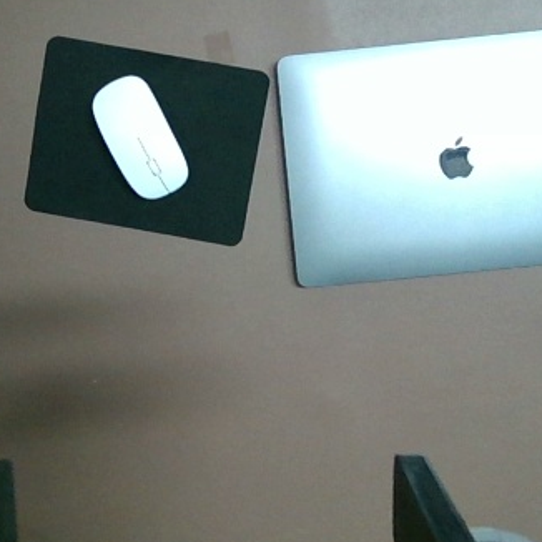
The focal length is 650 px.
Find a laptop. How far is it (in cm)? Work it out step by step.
Location: (459, 155)
Edges: (444, 41), (467, 270)
Apparent size = √((467 - 444)² + (270 - 41)²) = 230 px
Actual size ≈ 20.8 cm
Distance = focal length × actual size / apparent size = 650 × 20.8 / 230 = 58.8 cm
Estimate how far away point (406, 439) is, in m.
0.619
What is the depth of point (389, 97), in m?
0.578
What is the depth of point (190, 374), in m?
0.618
